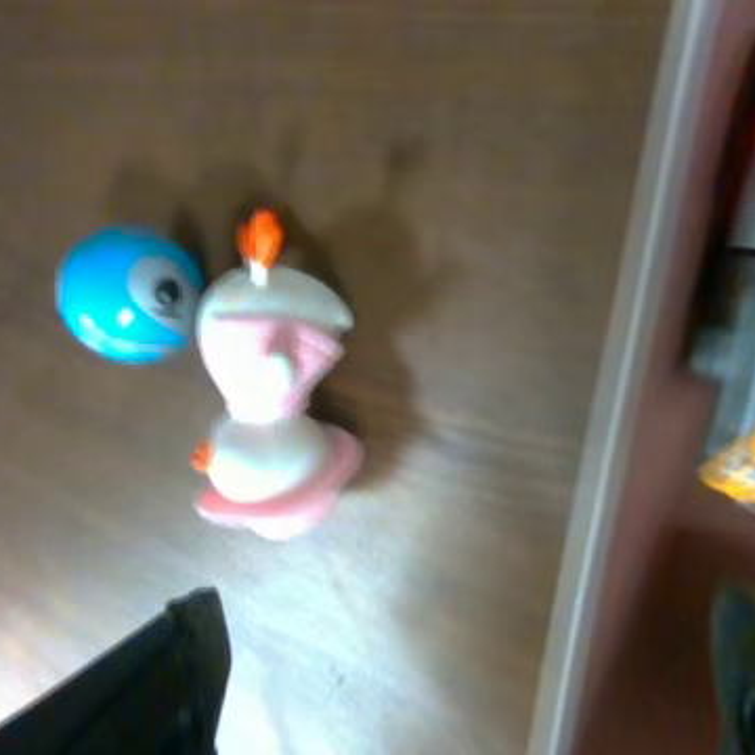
Question: From the viewpoint of the camera, is the pink-and-white toy to the right or left of the blue ball?
Answer: Right.

Question: In the frame, which way do you look from the blue ball to find the pink-and-white toy: down or up?
Answer: Down.

